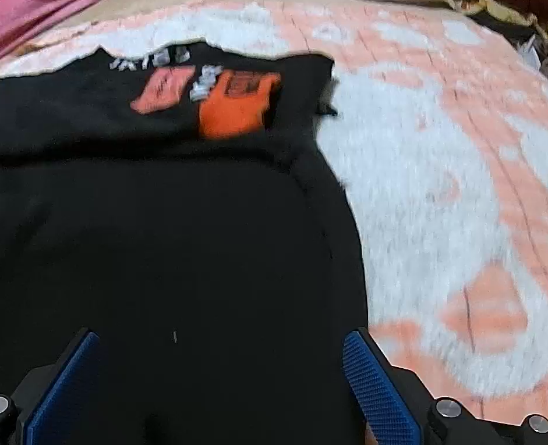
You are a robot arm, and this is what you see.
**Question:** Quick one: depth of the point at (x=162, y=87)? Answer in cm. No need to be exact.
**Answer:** Around 30 centimetres.

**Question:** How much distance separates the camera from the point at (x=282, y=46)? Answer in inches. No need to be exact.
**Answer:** It's roughly 16 inches from the lens.

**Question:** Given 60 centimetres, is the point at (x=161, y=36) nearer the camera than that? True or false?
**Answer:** true

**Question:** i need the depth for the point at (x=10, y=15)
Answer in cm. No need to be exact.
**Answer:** Close to 59 centimetres.

